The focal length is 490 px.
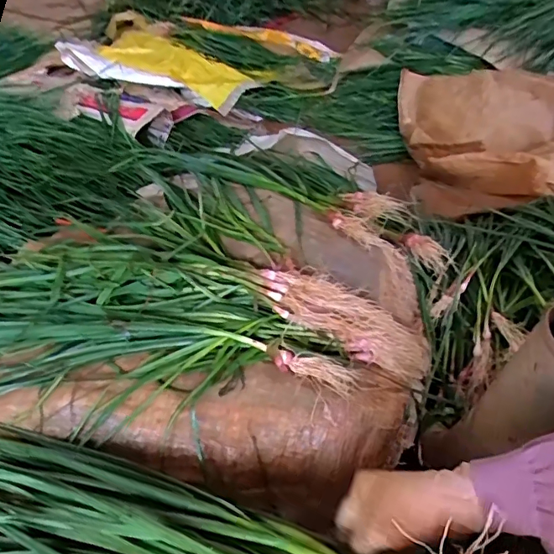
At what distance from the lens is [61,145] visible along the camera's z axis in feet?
3.69

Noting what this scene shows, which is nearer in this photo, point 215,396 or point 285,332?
point 215,396

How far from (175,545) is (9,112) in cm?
115.0

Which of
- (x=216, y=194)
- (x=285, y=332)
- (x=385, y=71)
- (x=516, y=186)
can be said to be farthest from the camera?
(x=385, y=71)

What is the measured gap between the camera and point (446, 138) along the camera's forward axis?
1.36m

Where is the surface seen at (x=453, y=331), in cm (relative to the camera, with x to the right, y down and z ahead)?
(29.6, 9.1, 82.0)

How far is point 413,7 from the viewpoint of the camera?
1.81 meters

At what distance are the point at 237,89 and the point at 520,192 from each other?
2.653 feet

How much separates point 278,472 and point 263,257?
1.058 ft

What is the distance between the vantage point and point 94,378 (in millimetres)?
589

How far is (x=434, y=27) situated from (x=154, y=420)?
1.71 m

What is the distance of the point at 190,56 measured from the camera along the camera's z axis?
146.9cm

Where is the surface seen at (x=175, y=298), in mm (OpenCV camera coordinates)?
(-134, 28, 648)

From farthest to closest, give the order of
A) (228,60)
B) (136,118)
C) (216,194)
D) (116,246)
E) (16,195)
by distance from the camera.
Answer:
1. (228,60)
2. (136,118)
3. (16,195)
4. (216,194)
5. (116,246)

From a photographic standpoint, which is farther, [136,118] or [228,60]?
[228,60]

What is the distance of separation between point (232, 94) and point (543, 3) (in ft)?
3.83

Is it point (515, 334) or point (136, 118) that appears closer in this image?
point (515, 334)

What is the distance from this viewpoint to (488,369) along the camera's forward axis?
746mm

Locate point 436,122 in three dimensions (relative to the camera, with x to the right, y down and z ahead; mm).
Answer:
(461, -444, 1412)

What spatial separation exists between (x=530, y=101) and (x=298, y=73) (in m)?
0.70

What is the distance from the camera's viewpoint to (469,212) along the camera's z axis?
1122mm

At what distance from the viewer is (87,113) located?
1312mm

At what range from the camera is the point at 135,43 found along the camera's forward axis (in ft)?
5.21
